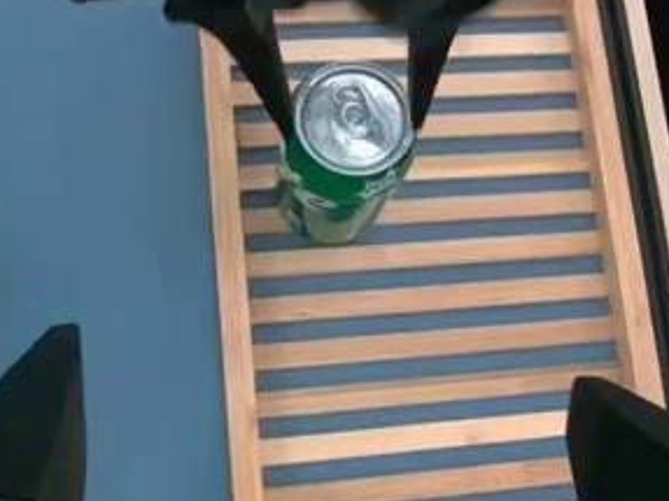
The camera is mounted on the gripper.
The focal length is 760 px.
<question>Please tell me the depth of the slats seen at (x=381, y=255) as seen from the camera.</question>
<answer>It's roughly 17.7 in from the lens.</answer>
<question>How far off is the surface at (x=308, y=446) from whoever took this picture?</question>
<answer>16.6 in from the camera.</answer>
<question>How far do you reckon the surface at (x=217, y=285) is from the surface at (x=656, y=85)?</question>
<answer>roughly 12.0 in</answer>
